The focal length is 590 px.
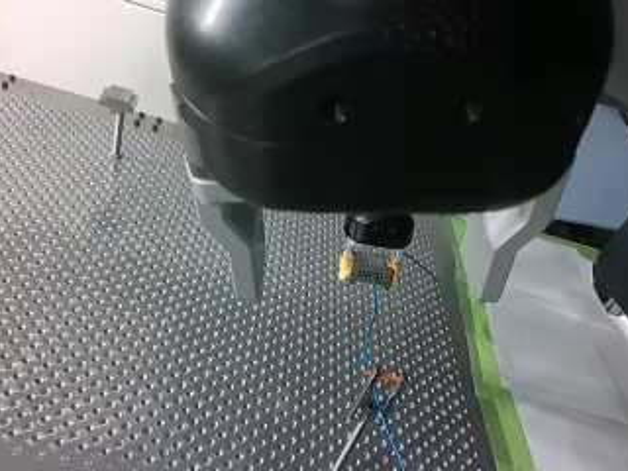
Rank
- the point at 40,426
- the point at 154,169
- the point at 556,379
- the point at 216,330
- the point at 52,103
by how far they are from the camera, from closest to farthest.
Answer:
1. the point at 40,426
2. the point at 216,330
3. the point at 556,379
4. the point at 154,169
5. the point at 52,103

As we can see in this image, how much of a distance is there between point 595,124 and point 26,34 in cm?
126.5

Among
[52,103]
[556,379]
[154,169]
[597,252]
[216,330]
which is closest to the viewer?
[216,330]

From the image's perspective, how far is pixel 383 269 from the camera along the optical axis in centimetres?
63.7

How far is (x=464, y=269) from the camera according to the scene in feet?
3.14

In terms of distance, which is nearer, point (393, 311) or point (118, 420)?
point (118, 420)

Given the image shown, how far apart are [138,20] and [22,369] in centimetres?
72.3

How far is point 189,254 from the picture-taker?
78.4cm

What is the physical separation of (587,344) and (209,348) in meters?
0.61

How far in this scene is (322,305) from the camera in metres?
0.78

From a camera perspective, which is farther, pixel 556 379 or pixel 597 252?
pixel 597 252

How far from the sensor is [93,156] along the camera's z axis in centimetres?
89.7

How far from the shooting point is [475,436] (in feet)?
2.22

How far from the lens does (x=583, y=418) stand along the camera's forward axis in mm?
760

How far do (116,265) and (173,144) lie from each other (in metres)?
0.33

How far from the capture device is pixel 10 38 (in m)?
1.13

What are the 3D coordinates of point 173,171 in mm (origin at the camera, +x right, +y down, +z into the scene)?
(-217, -98, 929)

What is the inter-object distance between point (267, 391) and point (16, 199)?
414mm

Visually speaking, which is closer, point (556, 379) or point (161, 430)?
point (161, 430)

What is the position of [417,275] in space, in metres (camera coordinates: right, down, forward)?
(0.157, 0.061, 0.902)

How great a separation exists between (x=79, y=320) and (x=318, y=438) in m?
0.28

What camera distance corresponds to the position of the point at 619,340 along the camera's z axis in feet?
3.19

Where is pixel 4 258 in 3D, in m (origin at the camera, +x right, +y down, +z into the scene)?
(-0.350, 0.026, 0.685)
